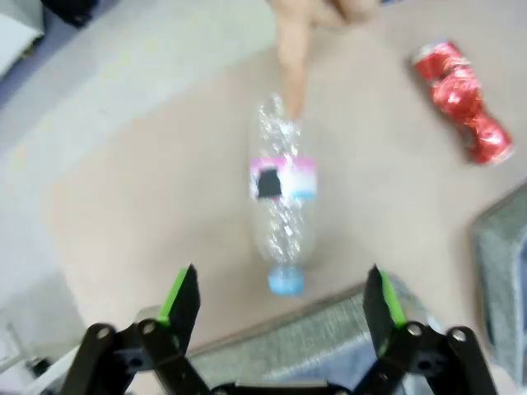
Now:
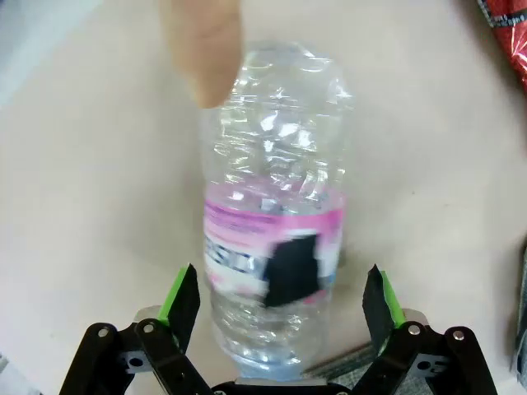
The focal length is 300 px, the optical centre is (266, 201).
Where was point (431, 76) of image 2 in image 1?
[395, 121]
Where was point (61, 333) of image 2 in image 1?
[153, 262]
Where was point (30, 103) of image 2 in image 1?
[185, 110]
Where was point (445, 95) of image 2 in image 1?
[403, 131]
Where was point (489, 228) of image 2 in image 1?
[438, 210]
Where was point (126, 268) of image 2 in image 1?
[225, 210]
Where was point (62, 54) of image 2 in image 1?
[211, 90]
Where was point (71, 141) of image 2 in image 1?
[210, 135]
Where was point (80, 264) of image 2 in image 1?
[194, 206]
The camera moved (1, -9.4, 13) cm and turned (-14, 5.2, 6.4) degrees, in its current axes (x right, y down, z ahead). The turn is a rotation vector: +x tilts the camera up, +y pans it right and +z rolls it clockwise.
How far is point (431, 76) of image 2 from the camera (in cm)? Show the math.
Same point in image 1: (395, 121)
Lens distortion: too large to triangulate
Estimated depth ≈ 12.2 cm
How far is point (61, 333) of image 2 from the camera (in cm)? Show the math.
Same point in image 1: (153, 262)
Lens distortion: too large to triangulate
Estimated depth ≈ 17.5 cm
